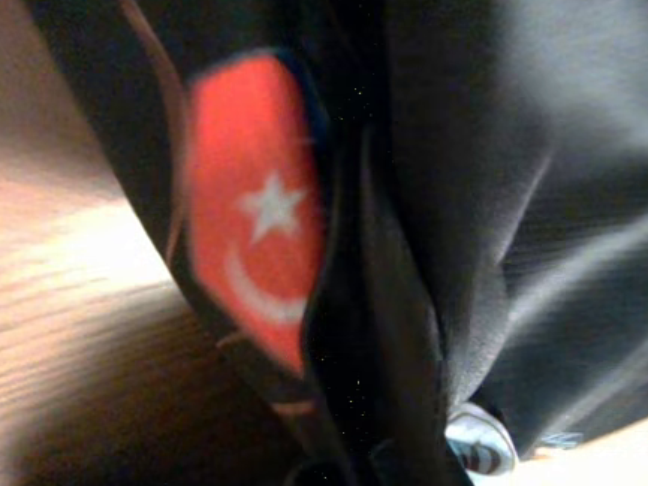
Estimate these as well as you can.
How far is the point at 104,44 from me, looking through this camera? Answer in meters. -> It's about 0.088m away.
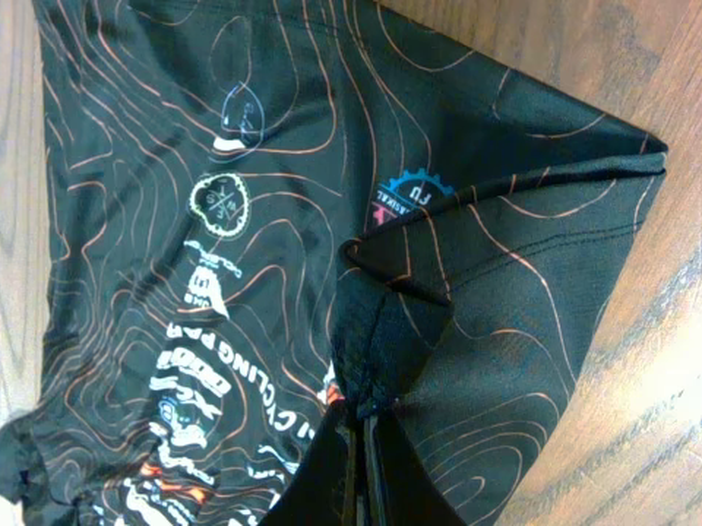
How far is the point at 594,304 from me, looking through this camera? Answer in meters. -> It's about 0.177m away.
